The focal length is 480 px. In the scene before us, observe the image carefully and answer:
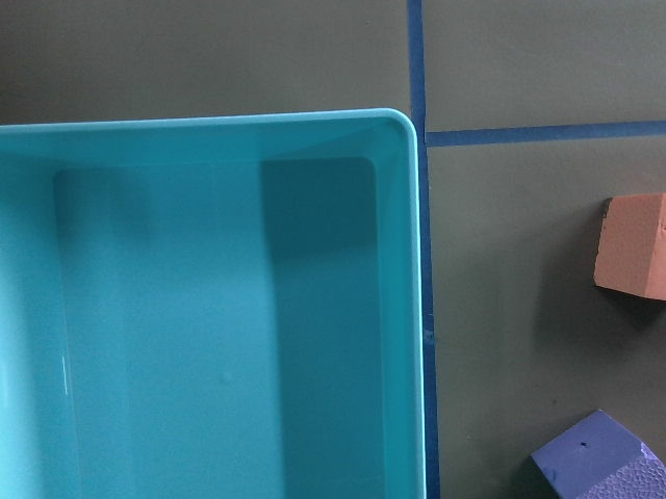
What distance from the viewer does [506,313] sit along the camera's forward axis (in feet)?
1.12

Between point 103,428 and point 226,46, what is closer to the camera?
point 226,46

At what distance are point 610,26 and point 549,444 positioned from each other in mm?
293

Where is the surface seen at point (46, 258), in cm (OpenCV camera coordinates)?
(-19.5, 0.4, 32.8)

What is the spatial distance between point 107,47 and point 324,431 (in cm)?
30.6

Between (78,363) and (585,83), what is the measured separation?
40.2 centimetres

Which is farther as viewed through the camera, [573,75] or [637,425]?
[637,425]

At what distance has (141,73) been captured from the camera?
12.91 inches

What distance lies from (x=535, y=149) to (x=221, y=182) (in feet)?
0.71

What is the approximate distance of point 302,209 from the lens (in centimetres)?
33.4

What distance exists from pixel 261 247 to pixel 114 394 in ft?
0.49

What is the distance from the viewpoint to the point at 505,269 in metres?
0.34

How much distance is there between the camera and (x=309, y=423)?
34.7cm

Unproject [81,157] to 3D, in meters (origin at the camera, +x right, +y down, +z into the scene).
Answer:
(-0.156, -0.059, 0.299)

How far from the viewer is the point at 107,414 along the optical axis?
34.7 cm

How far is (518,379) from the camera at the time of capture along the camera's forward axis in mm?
346

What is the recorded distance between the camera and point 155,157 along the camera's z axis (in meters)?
0.31

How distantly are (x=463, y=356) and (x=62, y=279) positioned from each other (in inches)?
11.29

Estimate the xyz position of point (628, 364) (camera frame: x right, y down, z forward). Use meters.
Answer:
(0.210, 0.080, 0.344)

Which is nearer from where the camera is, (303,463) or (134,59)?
(134,59)

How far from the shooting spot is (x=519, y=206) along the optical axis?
13.17 inches
